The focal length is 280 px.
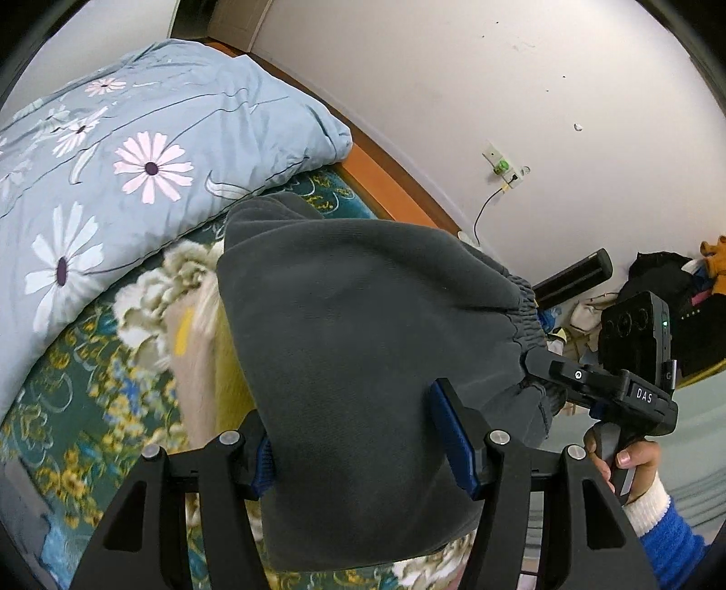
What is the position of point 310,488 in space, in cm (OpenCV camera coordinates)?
(-1.8, 6.3, 8.1)

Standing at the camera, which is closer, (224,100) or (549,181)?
(224,100)

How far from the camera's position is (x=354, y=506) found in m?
0.082

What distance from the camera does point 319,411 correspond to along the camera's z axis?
9.1cm

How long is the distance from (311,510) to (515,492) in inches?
2.73

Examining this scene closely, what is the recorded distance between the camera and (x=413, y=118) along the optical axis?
1.384 meters

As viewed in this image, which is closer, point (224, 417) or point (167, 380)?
point (224, 417)

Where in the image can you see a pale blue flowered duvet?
(113,159)

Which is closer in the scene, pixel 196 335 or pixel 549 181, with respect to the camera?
pixel 196 335

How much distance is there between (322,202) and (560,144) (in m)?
1.334

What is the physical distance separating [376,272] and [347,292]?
0.063 feet

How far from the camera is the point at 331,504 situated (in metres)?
0.081

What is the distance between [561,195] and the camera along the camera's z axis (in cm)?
111.9

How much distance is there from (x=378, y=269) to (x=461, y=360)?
6.1 centimetres

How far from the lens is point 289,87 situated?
47.4cm

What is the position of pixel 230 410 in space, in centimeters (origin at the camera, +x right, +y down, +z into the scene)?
(-10.8, 8.2, 19.6)

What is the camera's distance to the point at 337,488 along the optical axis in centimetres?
8.3

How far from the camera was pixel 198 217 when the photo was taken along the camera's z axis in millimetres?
356
